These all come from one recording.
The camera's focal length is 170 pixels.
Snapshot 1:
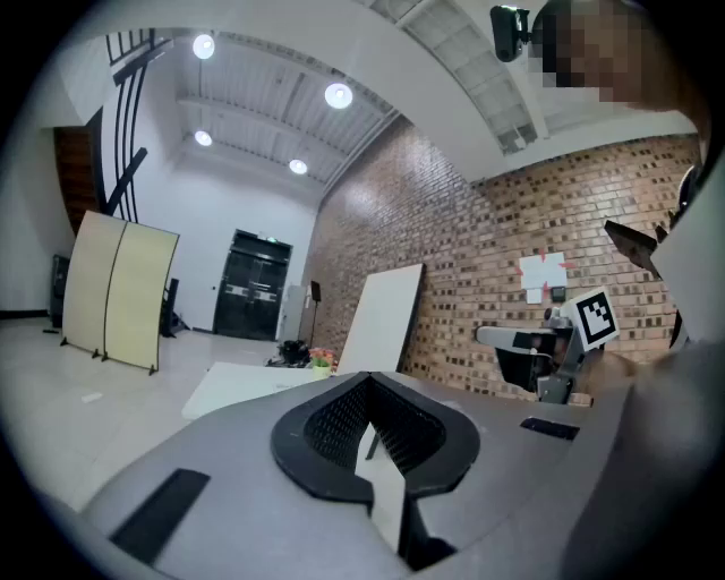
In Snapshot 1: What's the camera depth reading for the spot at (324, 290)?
Roughly 371 cm
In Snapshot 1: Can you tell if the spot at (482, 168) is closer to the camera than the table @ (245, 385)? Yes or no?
No
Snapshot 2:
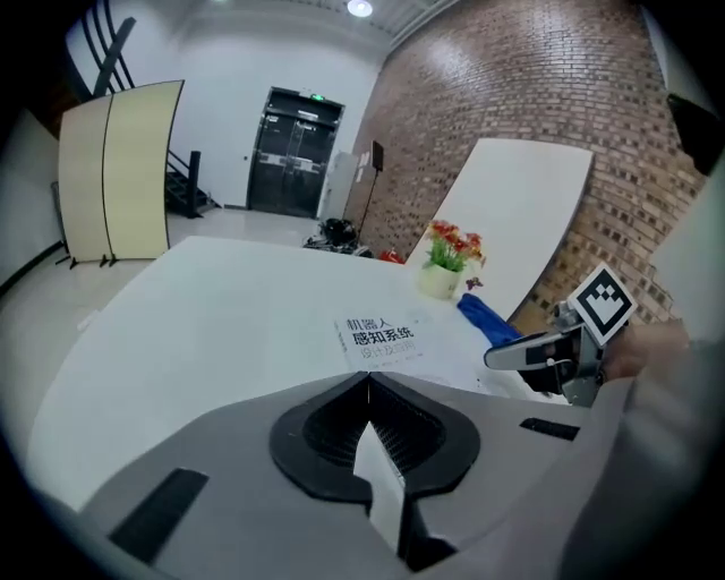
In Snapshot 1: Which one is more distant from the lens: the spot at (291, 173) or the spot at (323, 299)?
The spot at (291, 173)
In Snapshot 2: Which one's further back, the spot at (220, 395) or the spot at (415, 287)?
The spot at (415, 287)
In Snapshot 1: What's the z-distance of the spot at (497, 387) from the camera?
Roughly 89 cm
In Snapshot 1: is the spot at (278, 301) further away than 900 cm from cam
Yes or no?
No
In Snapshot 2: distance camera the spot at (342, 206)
Roughly 391 cm
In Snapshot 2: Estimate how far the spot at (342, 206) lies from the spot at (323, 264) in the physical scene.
Roughly 405 cm
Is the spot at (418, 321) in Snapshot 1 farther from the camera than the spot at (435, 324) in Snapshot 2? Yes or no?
Yes
